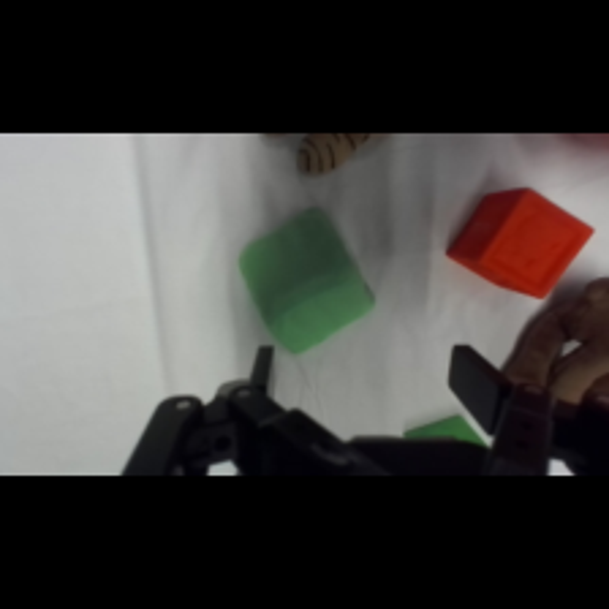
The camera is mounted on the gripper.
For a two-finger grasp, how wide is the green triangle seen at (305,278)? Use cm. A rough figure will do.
It's about 7 cm across.
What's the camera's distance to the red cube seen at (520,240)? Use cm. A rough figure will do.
Around 22 cm.
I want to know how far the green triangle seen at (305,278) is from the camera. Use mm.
Its depth is about 216 mm.
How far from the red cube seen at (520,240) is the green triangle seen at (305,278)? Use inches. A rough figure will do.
Best guess: 6 in.
